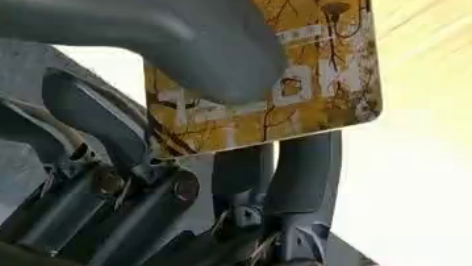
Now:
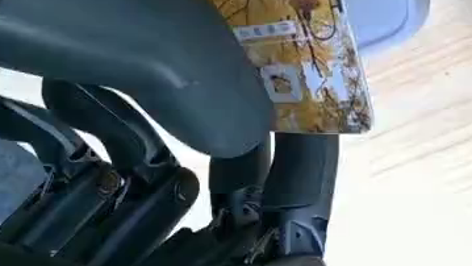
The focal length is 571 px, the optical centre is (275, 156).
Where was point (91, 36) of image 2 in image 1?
moved
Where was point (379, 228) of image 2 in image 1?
[402, 94]
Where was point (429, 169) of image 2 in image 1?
[443, 18]
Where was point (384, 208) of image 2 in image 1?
[405, 70]
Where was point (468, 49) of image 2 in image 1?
out of view
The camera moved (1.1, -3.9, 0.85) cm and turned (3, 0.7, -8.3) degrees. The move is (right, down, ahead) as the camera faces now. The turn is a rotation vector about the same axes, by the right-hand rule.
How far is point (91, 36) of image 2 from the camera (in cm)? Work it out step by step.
Same point in image 1: it moved, so can't triangulate
Depth by eye ≈ 8.4 cm
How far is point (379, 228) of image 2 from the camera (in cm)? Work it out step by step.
Same point in image 1: (402, 94)
Lens distortion: small
With the camera's turn undone = (402, 94) rotated by (-3, -0.7, 8.3) degrees = (400, 142)
Disparity in y = 142 − 228 = -86 px
Pixels from centre = 142 − 156 = -14 px
Depth = (focal length × move down − pixels from centre × move ahead) ÷ disparity = (571 × (-3.9) − (-14) × 0.85) ÷ (-86) = (-2226.9 − (-11.9)) ÷ (-86) = -2215 ÷ (-86) = 25.8 cm
